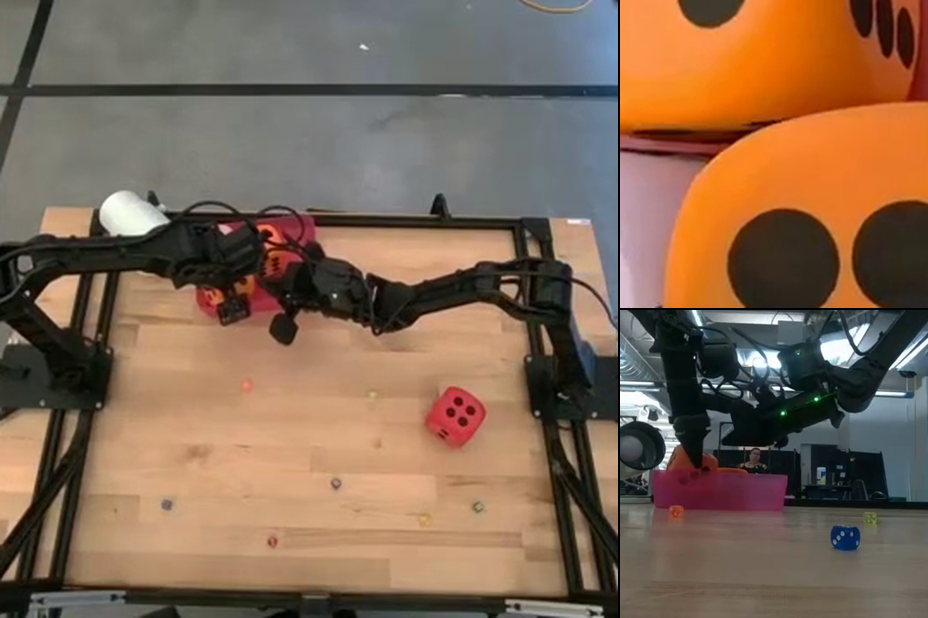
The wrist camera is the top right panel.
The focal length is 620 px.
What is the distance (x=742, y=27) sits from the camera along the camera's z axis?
0.13 meters

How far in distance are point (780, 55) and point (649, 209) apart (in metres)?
0.05

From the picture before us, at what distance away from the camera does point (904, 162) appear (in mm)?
90

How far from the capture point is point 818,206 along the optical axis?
0.299 feet

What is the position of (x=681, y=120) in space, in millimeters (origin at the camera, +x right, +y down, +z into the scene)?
(-20, -7, 141)

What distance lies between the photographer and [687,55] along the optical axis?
13.4 cm

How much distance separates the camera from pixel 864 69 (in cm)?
14.1

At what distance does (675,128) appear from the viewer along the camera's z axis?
14.4cm

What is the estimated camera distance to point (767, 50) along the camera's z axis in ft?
0.42

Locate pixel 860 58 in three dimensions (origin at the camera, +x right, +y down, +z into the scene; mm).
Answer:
(20, -21, 139)

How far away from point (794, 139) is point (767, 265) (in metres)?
0.02

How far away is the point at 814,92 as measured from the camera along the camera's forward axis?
0.14 metres

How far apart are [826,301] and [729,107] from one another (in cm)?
6.0

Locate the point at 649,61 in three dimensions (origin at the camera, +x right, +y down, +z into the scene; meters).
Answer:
(-0.026, -0.019, 0.138)

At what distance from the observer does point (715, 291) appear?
0.295 feet
